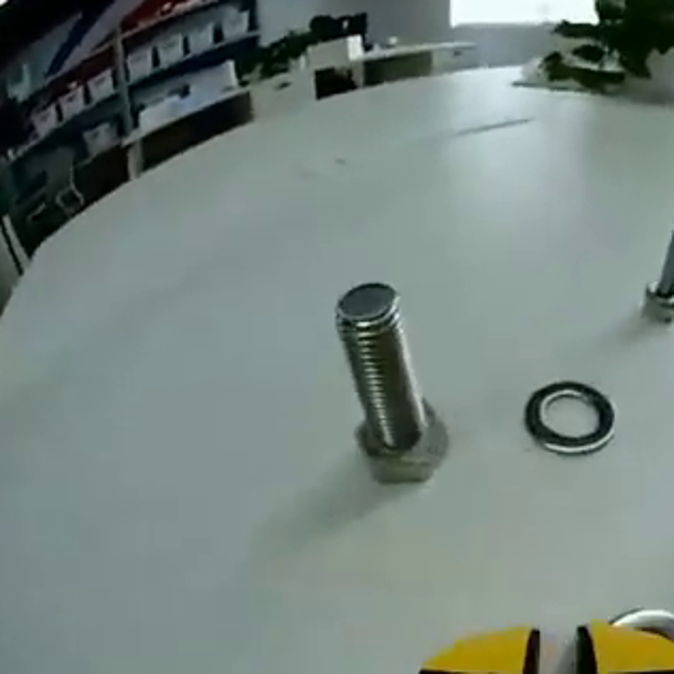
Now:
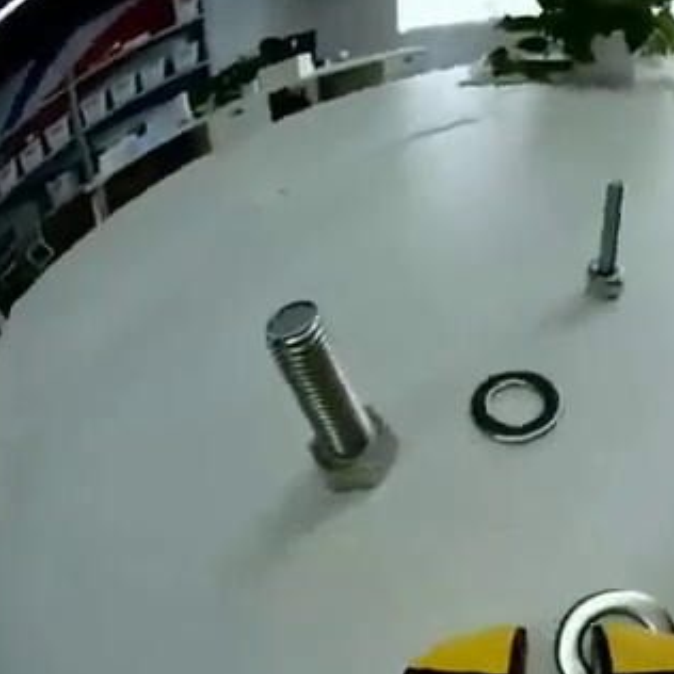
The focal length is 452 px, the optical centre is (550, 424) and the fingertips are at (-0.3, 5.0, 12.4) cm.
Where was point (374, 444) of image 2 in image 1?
[425, 439]
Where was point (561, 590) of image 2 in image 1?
[597, 601]
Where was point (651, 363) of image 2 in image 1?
out of view
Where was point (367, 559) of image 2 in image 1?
[412, 555]
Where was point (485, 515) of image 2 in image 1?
[535, 523]
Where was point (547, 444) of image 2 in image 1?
[598, 459]
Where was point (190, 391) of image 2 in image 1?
[222, 357]
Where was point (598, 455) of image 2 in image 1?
[644, 475]
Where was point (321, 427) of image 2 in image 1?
[373, 415]
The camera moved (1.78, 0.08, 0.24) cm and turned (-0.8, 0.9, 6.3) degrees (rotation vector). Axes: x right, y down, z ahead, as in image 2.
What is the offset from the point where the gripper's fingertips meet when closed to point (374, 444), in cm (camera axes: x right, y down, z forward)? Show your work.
In image 1: (425, 439)
Lens distortion: too large to triangulate
Depth by eye ≈ 15.5 cm
Right of the camera ≈ -6.4 cm
Down from the camera ≈ 0.7 cm
From the fingertips = (right, down, depth) - fingertips = (-6.4, 0.7, 15.5) - (-0.3, 5.0, 12.4) = (-6.1, -4.3, 3.1) cm
Between the fingers? no
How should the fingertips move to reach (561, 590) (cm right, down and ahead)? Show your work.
In image 1: (597, 601)
Lens distortion: too large to triangulate
Depth by eye ≈ 13.4 cm
Right of the camera ≈ 0.3 cm
Down from the camera ≈ 5.2 cm
From the fingertips = (right, down, depth) - fingertips = (0.3, 5.2, 13.4) - (-0.3, 5.0, 12.4) = (0.6, 0.2, 1.0) cm
Between the fingers? maybe
